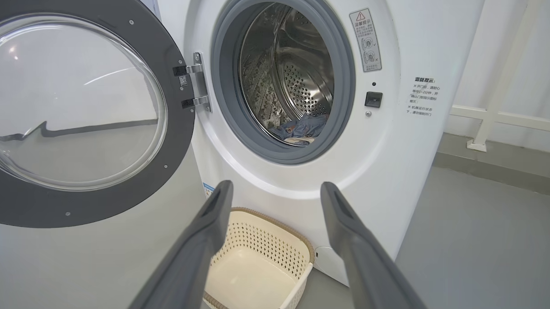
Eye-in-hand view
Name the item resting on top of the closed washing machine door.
The washing machine door is open, not closed.

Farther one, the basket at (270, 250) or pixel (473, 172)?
Pixel (473, 172).

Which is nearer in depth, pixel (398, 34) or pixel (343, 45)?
Pixel (398, 34).

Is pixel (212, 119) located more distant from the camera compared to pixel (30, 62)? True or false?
True.

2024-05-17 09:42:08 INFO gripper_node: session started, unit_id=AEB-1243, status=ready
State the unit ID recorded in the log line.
The unit ID in the log line is AEB-1243.

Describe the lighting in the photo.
Bright and fairly even.

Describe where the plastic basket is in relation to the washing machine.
The basket is on the floor in front of the washing machine, below its door opening.

